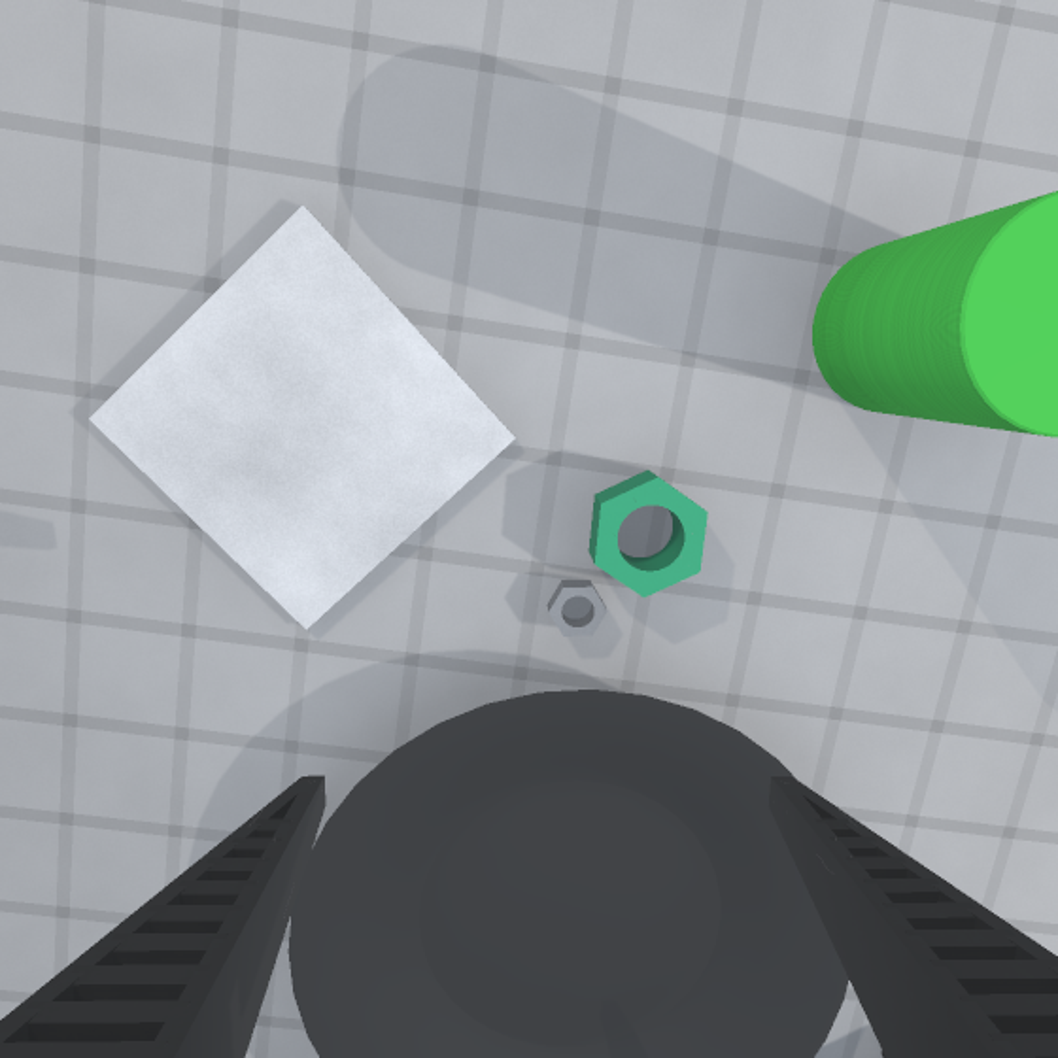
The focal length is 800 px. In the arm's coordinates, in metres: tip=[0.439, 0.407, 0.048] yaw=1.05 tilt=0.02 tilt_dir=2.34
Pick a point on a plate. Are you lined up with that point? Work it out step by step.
Plate: pixel (563, 894)
Spot straight below the gripper: (530, 627)
Offset right in the image ≈ 0.013 m
Offset up in the image ≈ -0.095 m
Image right, in the arm's axes = (cos(yaw), sin(yaw)) = (cos(1.05), sin(1.05)) = (0.498, 0.867)
Image up, in the arm's axes = (-sin(yaw), cos(yaw)) = (-0.867, 0.498)
Move = offset right × image right + offset up × image up = 0.013 × (0.498, 0.867) + (-0.095) × (-0.867, 0.498) = (0.089, -0.036) m
New position = tip + move = (0.439, 0.407) + (0.089, -0.036) = (0.528, 0.371) m
Distance to move = √(0.089² + (-0.036)²) = 0.096 m
Lined up (within 0.02 m)? 0.096 ≥ 0.02, so no
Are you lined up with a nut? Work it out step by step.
Nut: pixel (580, 624)
Spot straight below the gripper: (530, 627)
Offset right in the image ≈ 0.015 m
Offset up in the image ≈ 0.003 m
Image right, in the arm's axes = (cos(yaw), sin(yaw)) = (cos(1.05), sin(1.05)) = (0.498, 0.867)
Image up, in the arm's axes = (-sin(yaw), cos(yaw)) = (-0.867, 0.498)
Move = offset right × image right + offset up × image up = 0.015 × (0.498, 0.867) + 0.003 × (-0.867, 0.498) = (0.005, 0.014) m
New position = tip + move = (0.439, 0.407) + (0.005, 0.014) = (0.444, 0.421) m
Distance to move = √(0.005² + 0.014²) = 0.015 m
Lined up (within 0.02 m)? 0.015 < 0.02, so yes
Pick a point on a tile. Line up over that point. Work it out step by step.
Tile: pixel (303, 420)
Spot straight below the gripper: (530, 627)
Offset right in the image ≈ -0.070 m
Offset up in the image ≈ 0.066 m
Image right, in the arm's axes = (cos(yaw), sin(yaw)) = (cos(1.05), sin(1.05)) = (0.498, 0.867)
Image up, in the arm's axes = (-sin(yaw), cos(yaw)) = (-0.867, 0.498)
Move = offset right × image right + offset up × image up = -0.070 × (0.498, 0.867) + 0.066 × (-0.867, 0.498) = (-0.092, -0.028) m
New position = tip + move = (0.439, 0.407) + (-0.092, -0.028) = (0.347, 0.379) m
Distance to move = √((-0.092)² + (-0.028)²) = 0.096 m
Lined up already (within 0.02 m)? 0.096 ≥ 0.02, so no
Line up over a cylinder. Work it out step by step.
Cylinder: pixel (951, 322)
Spot straight below the gripper: (530, 627)
Offset right in the image ≈ 0.084 m
Offset up in the image ≈ 0.094 m
Image right, in the arm's axes = (cos(yaw), sin(yaw)) = (cos(1.05), sin(1.05)) = (0.498, 0.867)
Image up, in the arm's axes = (-sin(yaw), cos(yaw)) = (-0.867, 0.498)
Move = offset right × image right + offset up × image up = 0.084 × (0.498, 0.867) + 0.094 × (-0.867, 0.498) = (-0.040, 0.120) m
New position = tip + move = (0.439, 0.407) + (-0.040, 0.120) = (0.399, 0.527) m
Distance to move = √((-0.040)² + 0.120²) = 0.126 m
Lined up already (within 0.02 m)? 0.126 ≥ 0.02, so no
